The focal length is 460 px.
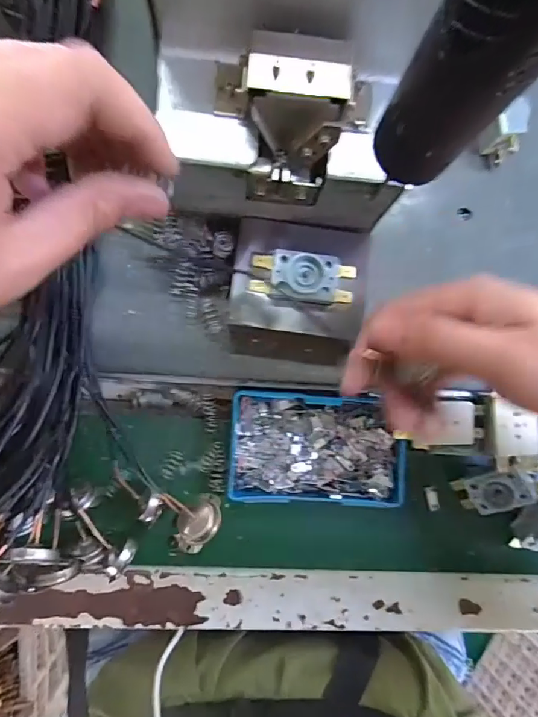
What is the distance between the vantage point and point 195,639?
33.1 cm

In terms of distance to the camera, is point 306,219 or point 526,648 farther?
point 526,648

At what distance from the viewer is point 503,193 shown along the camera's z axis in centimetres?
31.5

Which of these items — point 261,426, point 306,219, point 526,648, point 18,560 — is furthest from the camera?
point 526,648

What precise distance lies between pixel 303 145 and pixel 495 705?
1.162 metres

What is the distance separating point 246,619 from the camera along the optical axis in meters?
0.310

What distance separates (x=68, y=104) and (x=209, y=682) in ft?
1.120

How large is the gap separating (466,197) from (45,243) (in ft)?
0.908

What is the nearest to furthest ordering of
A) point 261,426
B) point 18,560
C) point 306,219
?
point 18,560
point 306,219
point 261,426

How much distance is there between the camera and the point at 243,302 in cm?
27.1

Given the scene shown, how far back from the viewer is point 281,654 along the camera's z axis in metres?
0.316

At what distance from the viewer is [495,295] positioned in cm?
19.5

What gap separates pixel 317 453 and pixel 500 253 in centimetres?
18.2

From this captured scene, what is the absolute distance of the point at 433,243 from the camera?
0.310 metres

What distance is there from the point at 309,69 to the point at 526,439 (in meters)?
0.246

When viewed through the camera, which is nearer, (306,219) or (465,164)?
(306,219)

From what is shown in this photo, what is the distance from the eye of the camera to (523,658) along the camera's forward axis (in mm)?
950

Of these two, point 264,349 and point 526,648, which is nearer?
point 264,349

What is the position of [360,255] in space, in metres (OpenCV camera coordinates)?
(0.056, -0.063, 0.279)

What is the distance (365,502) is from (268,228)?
18.7 cm

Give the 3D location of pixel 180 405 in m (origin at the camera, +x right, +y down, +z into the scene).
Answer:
(-0.060, 0.032, 0.309)

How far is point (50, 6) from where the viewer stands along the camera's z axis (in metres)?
0.263

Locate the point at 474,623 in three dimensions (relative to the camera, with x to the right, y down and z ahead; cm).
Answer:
(14.5, 18.7, 32.2)
